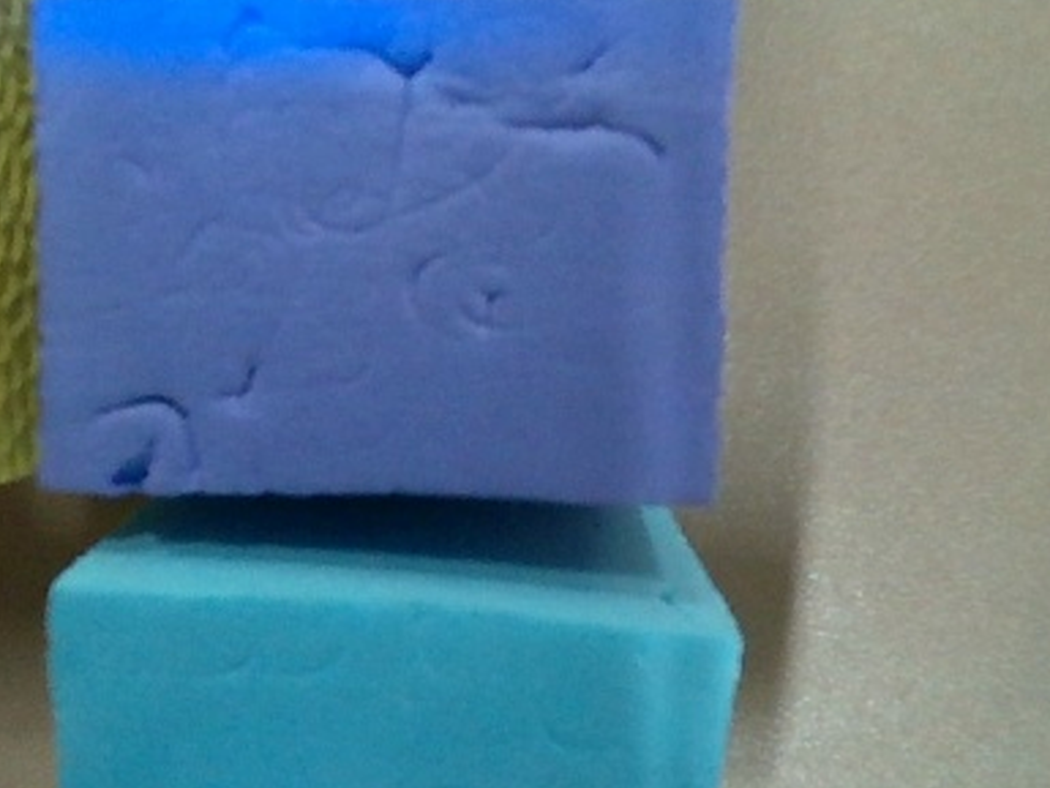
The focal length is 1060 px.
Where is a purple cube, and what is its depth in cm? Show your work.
Pixel: (388, 77)
Opposite edges: (39, 147), (724, 159)
Size in pixels = sqrt((724 - 39)^2 + (159 - 147)^2) = 685 px
Physical size ≈ 5.8 cm
Depth = focal length * physical size / size in pixels = 1060 * 5.8 / 685 = 9.0 cm
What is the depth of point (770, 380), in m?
0.150
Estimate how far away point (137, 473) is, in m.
0.092
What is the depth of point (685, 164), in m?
0.087
